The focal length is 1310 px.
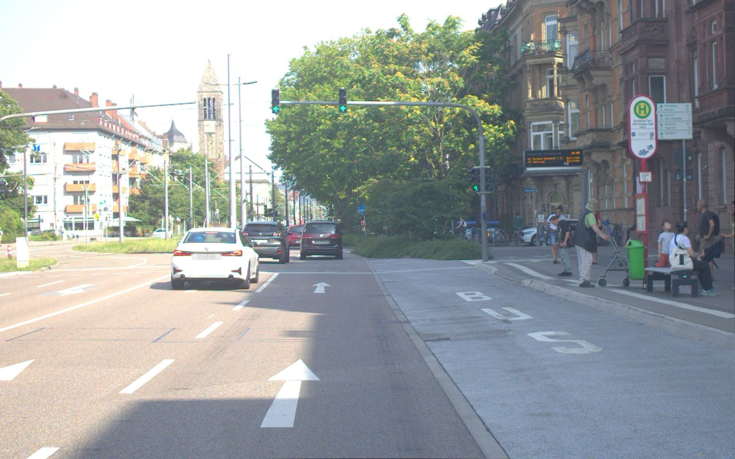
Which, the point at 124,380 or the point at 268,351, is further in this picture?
the point at 268,351

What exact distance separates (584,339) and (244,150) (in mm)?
50611

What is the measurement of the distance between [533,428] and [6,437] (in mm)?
3843

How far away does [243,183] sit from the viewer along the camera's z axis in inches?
2585

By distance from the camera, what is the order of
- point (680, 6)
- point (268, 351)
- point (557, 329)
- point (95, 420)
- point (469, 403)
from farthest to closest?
point (680, 6), point (557, 329), point (268, 351), point (469, 403), point (95, 420)

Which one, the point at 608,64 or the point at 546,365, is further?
the point at 608,64

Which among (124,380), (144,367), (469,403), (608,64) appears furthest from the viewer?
(608,64)

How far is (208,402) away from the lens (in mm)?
11374

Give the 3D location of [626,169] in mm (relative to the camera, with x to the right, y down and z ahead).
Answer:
(11928, -2531, 59933)

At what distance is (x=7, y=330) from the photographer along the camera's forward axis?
1924cm

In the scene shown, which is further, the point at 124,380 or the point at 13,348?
the point at 13,348

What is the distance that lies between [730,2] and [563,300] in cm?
1844

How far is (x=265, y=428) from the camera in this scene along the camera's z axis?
32.5ft

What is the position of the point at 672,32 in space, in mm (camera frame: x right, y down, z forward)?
(11504, -7150, 49049)

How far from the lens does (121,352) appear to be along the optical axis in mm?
15810

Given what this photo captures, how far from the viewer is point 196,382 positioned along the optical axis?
12.8 metres

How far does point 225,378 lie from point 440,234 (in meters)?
42.2

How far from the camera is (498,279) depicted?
106ft

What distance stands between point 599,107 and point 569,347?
52.5m

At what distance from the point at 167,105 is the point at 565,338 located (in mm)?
29778

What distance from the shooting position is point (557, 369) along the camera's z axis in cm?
1327

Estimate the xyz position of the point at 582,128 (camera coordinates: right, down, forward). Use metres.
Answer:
(11.41, -5.04, 68.87)

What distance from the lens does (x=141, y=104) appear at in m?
44.2
